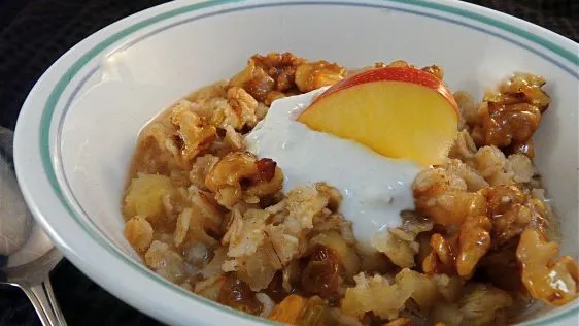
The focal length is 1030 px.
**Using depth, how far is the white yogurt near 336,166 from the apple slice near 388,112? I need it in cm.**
~2.3 centimetres

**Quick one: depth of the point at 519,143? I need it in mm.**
Maybe 341 millimetres.

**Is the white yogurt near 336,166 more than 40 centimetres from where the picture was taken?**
Nope

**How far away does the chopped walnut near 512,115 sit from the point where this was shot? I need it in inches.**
Depth: 13.3 inches.

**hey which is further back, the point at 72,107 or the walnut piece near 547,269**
The point at 72,107 is deeper.

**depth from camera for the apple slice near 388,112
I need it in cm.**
Depth: 31.0 centimetres.

